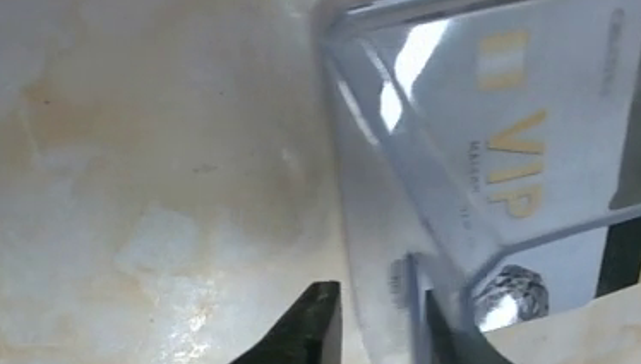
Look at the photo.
[INFO] the spot at column 24, row 11 observed depth: 114 millimetres
[INFO] closer to camera (the spot at column 328, row 145 vs the spot at column 389, row 347): the spot at column 328, row 145
[INFO] the spot at column 69, row 102 vs the spot at column 288, row 205 closest: the spot at column 69, row 102
[INFO] the whitish VIP card at column 528, row 126 depth from viewpoint: 151 millimetres
[INFO] camera range to the spot at column 347, row 225: 158 millimetres
[INFO] distance from the spot at column 389, row 347 to the whitish VIP card at column 528, row 126: 70 millimetres
